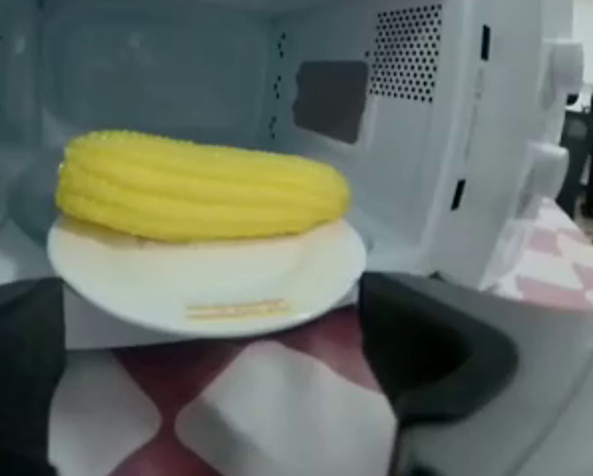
closer: point column 96, row 162 or point column 285, row 14	point column 96, row 162
point column 166, row 94 observed depth (centimetres)	31
line length point column 166, row 94 to point column 158, row 66 (centimetres)	4
point column 92, row 210 observed depth (centimetres)	11
point column 186, row 399 depth (from camera) (centimetres)	13
point column 158, row 66/point column 361, row 0 closer to camera	point column 361, row 0
